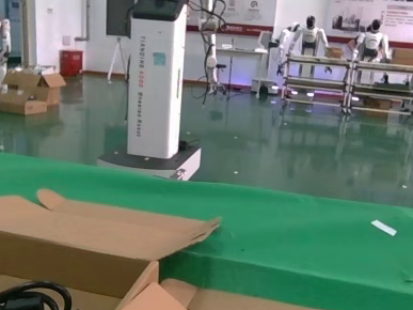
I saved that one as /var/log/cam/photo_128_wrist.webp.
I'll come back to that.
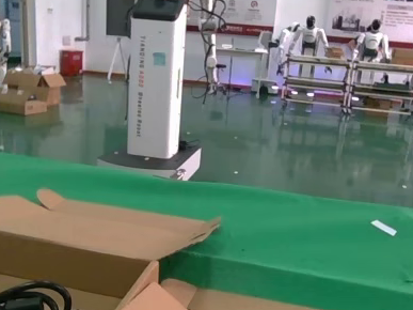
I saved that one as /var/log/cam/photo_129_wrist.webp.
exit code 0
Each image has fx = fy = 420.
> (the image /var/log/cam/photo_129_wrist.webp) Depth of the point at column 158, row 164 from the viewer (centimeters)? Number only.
257
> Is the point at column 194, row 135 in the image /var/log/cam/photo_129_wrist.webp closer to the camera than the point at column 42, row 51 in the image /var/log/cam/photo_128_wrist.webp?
Yes.
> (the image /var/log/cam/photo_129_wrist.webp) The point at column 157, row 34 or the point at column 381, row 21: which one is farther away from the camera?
point at column 381, row 21
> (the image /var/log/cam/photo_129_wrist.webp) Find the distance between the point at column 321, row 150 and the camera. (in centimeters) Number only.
399
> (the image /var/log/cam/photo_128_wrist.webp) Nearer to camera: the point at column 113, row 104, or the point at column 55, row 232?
point at column 55, row 232
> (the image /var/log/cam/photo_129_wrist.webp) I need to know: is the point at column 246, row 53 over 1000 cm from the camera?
No.
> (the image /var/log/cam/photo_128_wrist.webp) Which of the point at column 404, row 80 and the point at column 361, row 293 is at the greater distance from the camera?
point at column 404, row 80
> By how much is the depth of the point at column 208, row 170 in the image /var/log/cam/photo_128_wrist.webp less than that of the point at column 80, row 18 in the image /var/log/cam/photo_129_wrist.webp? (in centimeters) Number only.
380
